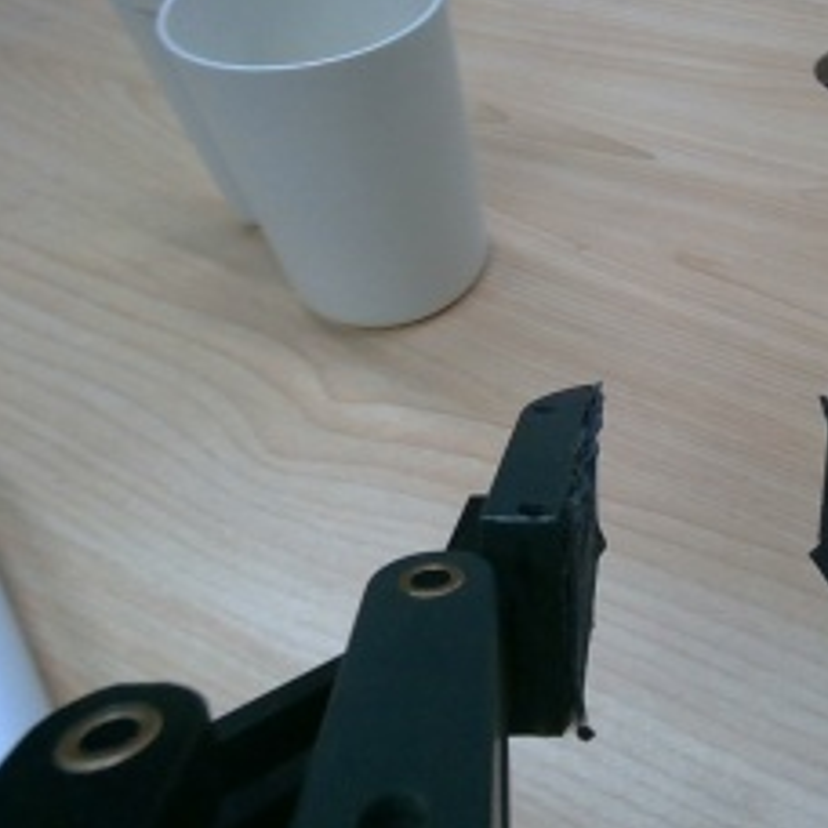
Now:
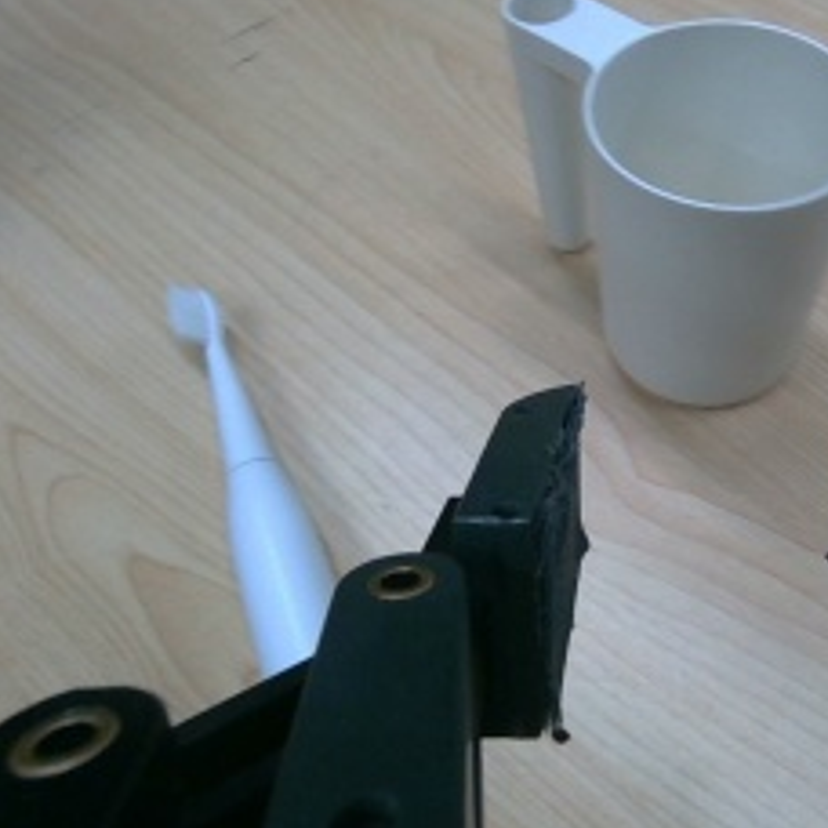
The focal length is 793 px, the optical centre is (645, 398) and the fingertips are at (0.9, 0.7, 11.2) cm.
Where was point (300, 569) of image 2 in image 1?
out of view
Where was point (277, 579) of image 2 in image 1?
out of view
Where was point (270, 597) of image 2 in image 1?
out of view
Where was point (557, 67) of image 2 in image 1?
[143, 2]
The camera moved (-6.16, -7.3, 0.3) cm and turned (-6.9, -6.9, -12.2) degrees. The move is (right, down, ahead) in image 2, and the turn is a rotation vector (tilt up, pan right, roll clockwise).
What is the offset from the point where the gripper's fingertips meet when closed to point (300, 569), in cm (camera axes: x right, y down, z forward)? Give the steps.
Same point in image 1: out of view, so can't triangulate
Estimated depth ≈ 21.8 cm
Right of the camera = (x − centre x) × depth ÷ focal length = (300 − 645) × 21.8 ÷ 793 = -9.5 cm
Down from the camera = (y − centre y) × depth ÷ focal length = (569 − 398) × 21.8 ÷ 793 = 4.7 cm
Offset = (right, down, depth) − fingertips = (-9.5, 4.7, 21.8) − (0.9, 0.7, 11.2) = (-10.4, 4.0, 10.6) cm
Would closing now pinch that exact spot? no
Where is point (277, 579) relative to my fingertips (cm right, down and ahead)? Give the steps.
Same point in image 1: out of view, so can't triangulate
Estimated depth ≈ 21.5 cm
Right of the camera = (x − centre x) × depth ÷ focal length = (277 − 645) × 21.5 ÷ 793 = -10.0 cm
Down from the camera = (y − centre y) × depth ÷ focal length = (579 − 398) × 21.5 ÷ 793 = 4.9 cm
Offset = (right, down, depth) − fingertips = (-10.0, 4.9, 21.5) − (0.9, 0.7, 11.2) = (-10.9, 4.2, 10.3) cm
Would closing now pinch that exact spot? no
